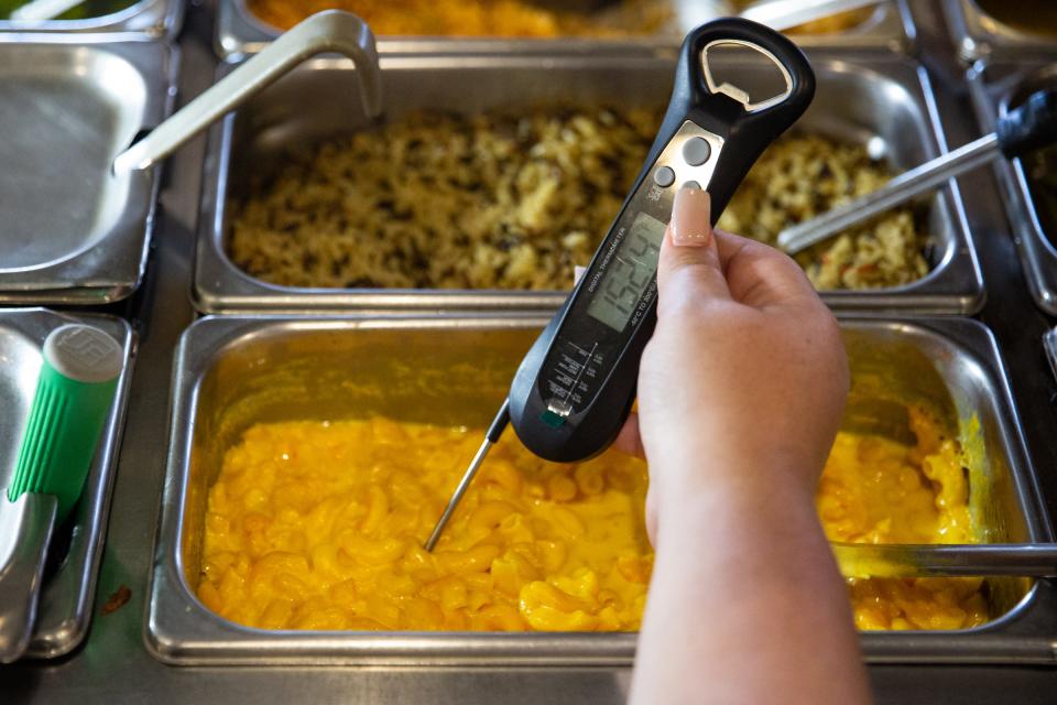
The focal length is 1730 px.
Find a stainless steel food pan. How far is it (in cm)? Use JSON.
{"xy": [540, 80], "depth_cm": 75.9}
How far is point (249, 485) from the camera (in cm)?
63.3
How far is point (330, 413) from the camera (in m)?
0.67
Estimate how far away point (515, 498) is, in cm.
63.9
